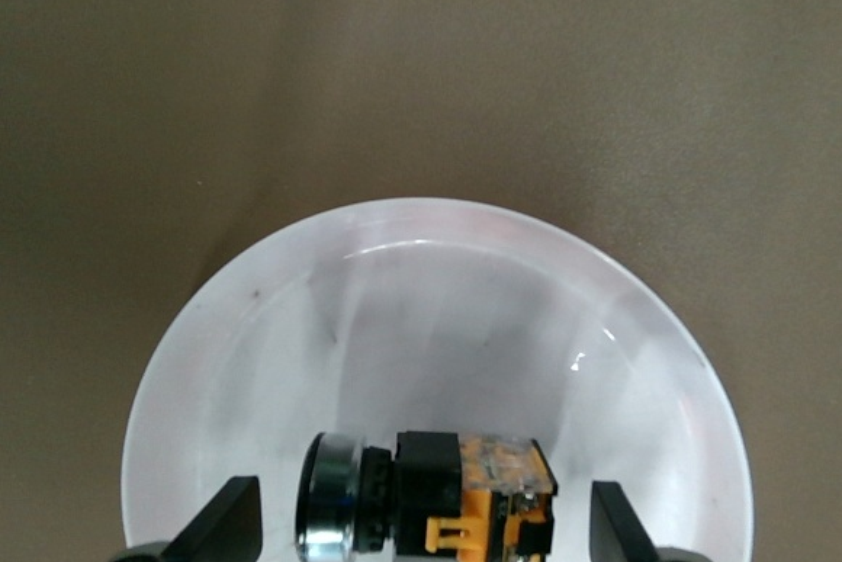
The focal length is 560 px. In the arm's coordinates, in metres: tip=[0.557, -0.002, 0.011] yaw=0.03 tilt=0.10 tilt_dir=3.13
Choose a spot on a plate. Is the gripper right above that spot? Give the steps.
Plate: pixel (434, 317)
Spot straight below the gripper: (431, 494)
Offset right in the picture ≈ 0.001 m
Offset up in the picture ≈ 0.050 m
Picture right, in the arm's axes = (cos(yaw), sin(yaw)) = (cos(0.03), sin(0.03)) = (1.000, 0.030)
Picture up, in the arm's axes = (-sin(yaw), cos(yaw)) = (-0.030, 1.000)
Move = offset right × picture right + offset up × picture up = 0.001 × (1.000, 0.030) + 0.050 × (-0.030, 1.000) = (-0.001, 0.050) m
Goal = tip + move = (0.557, -0.002) + (-0.001, 0.050) = (0.556, 0.048) m
Distance to move = √((-0.001)² + 0.050²) = 0.050 m
Lined up (within 0.02 m)? 0.050 ≥ 0.02, so no
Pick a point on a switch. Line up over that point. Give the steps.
Switch: pixel (428, 510)
Spot straight below the gripper: (431, 494)
Offset right in the picture ≈ 0.003 m
Offset up in the picture ≈ 0.005 m, after correcting for the viewing angle (in raw pixels, the point is below the landing spot)
Picture right, in the arm's axes = (cos(yaw), sin(yaw)) = (cos(0.03), sin(0.03)) = (1.000, 0.030)
Picture up, in the arm's axes = (-sin(yaw), cos(yaw)) = (-0.030, 1.000)
Move = offset right × picture right + offset up × picture up = 0.003 × (1.000, 0.030) + 0.005 × (-0.030, 1.000) = (0.003, 0.005) m
Goal = tip + move = (0.557, -0.002) + (0.003, 0.005) = (0.560, 0.003) m
Distance to move = √(0.003² + 0.005²) = 0.006 m
Lined up before the move (within 0.02 m)? 0.006 < 0.02, so yes
